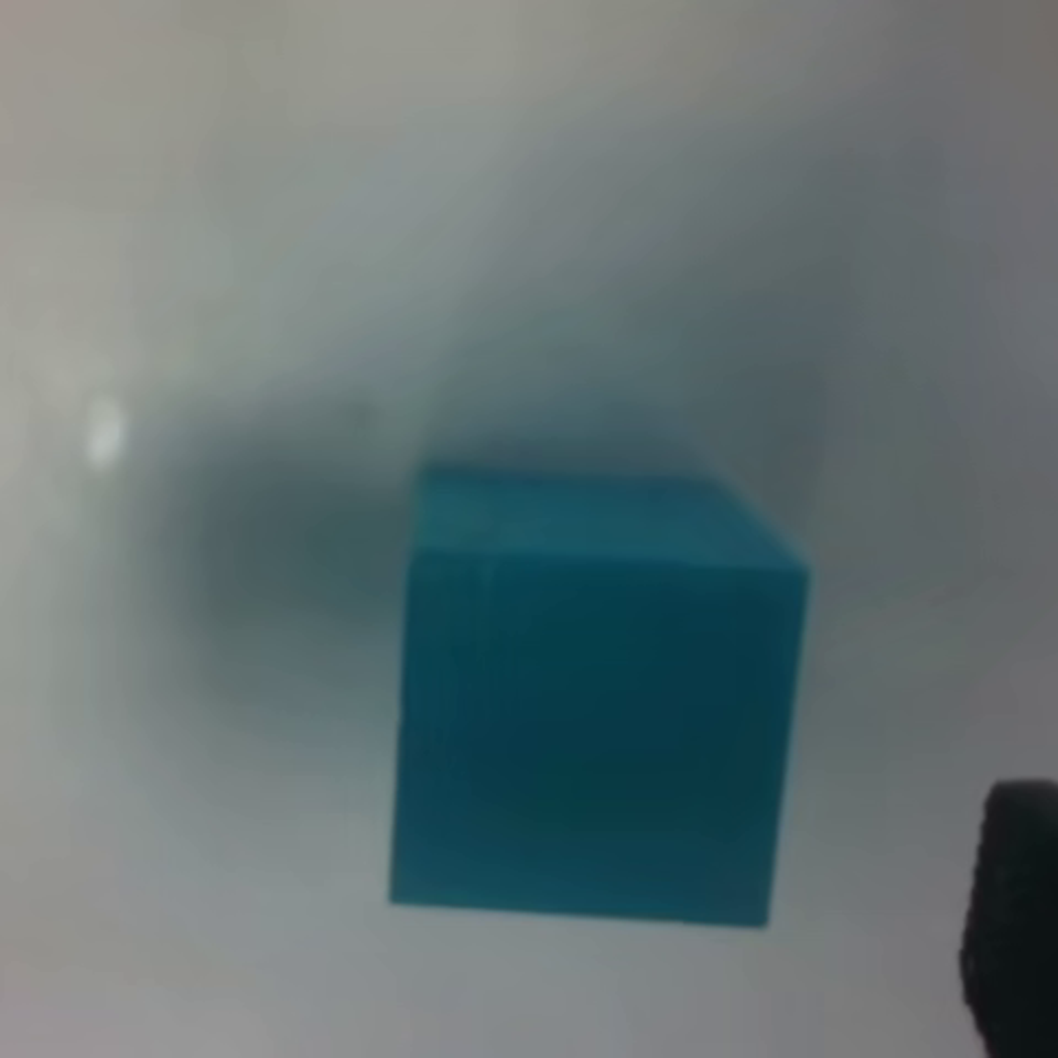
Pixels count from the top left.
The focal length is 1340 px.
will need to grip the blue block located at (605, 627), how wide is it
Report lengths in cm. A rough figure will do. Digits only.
4
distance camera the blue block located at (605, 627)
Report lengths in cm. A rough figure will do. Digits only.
13
